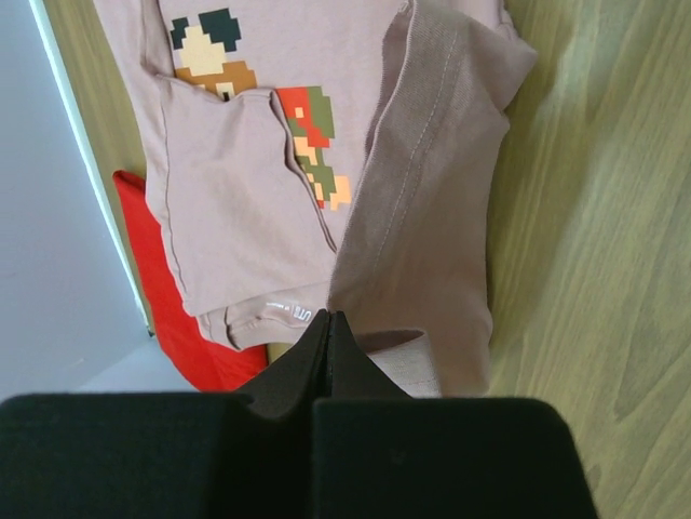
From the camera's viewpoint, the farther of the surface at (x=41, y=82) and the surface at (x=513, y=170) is the surface at (x=41, y=82).
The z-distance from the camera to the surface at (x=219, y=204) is 15.1 inches.
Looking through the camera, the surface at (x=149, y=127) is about 15.3 inches away.
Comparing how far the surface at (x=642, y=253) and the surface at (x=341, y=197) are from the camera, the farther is the surface at (x=341, y=197).
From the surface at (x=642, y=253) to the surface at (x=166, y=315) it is 20.5 inches.
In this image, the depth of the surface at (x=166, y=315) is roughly 21.8 inches.
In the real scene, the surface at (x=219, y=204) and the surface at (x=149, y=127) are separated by 3.9 inches, point to point.
